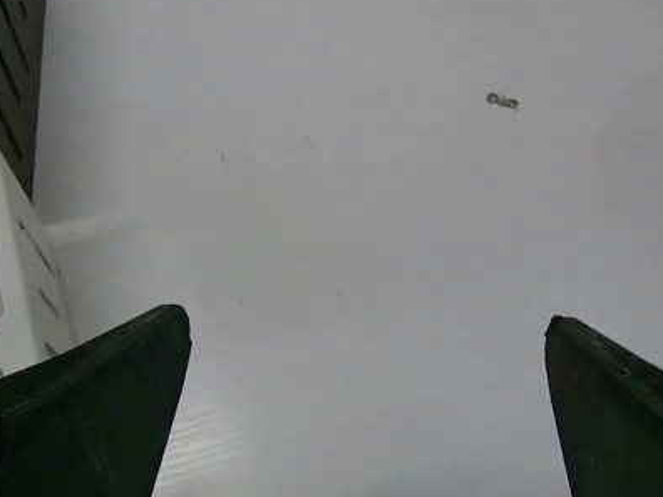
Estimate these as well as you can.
Find the distance between the white caddy located at (22, 268) and the camera. Tell me briefly.
Answer:
Close to 11.7 in.
Find the distance between the spot at (42, 111) and the camera. Tell me briefly.
Answer:
Close to 18.0 in.
Find the distance between the spot at (365, 97) and the camera. Tell me briefly.
Answer:
Close to 20.2 in.
Find the distance between the spot at (251, 476) and the camera. Tell me briefly.
Answer:
Close to 15.8 in.
Find the distance between the spot at (64, 255) and the camera. Tell me briefly.
Answer:
Close to 16.8 in.
Find the distance between the spot at (441, 487) and the camera. Tell me briefly.
Answer:
Close to 16.6 in.
How far does the spot at (578, 440) lie from the point of view of this shot? Tell me briefly.
Answer:
Roughly 4.6 in.
